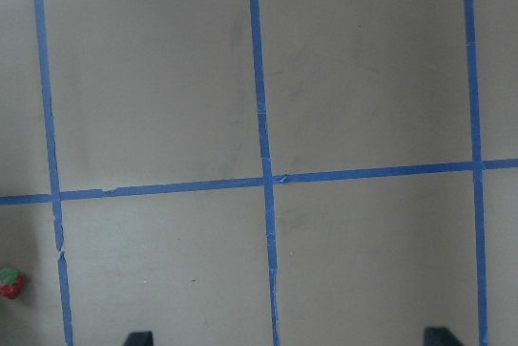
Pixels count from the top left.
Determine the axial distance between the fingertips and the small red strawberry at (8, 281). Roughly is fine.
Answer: About 32 cm along the axis.
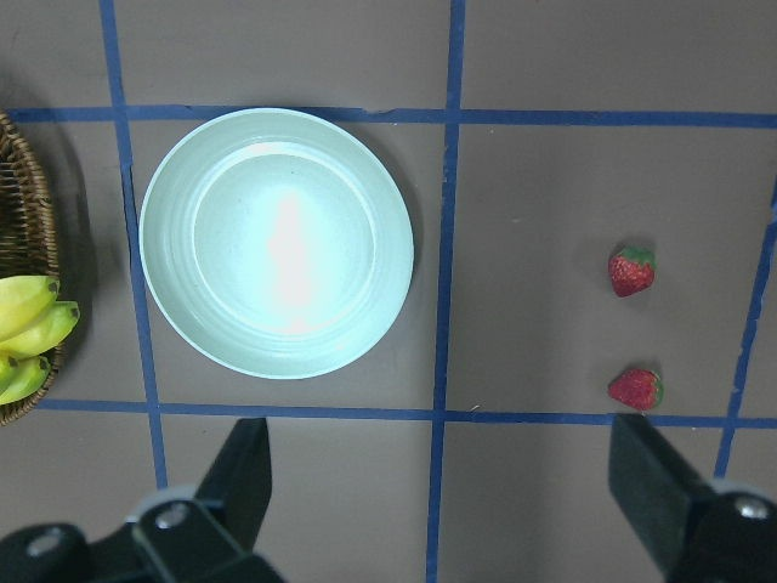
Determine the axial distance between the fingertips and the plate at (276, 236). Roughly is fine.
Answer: About 27 cm along the axis.
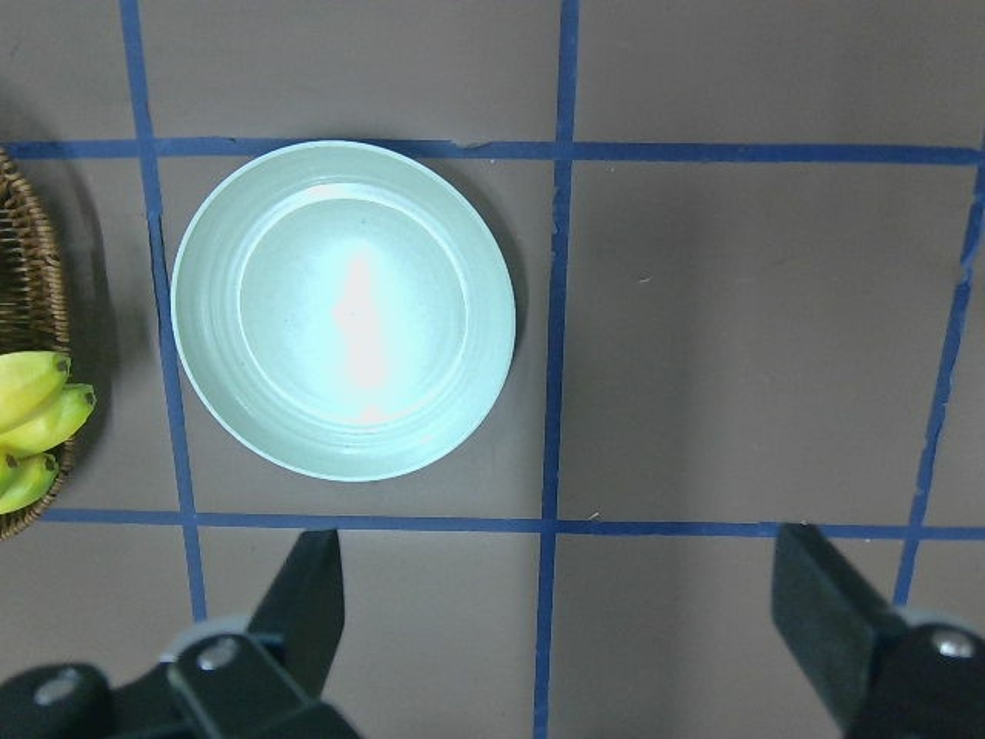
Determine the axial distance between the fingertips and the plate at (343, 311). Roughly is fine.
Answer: About 28 cm along the axis.
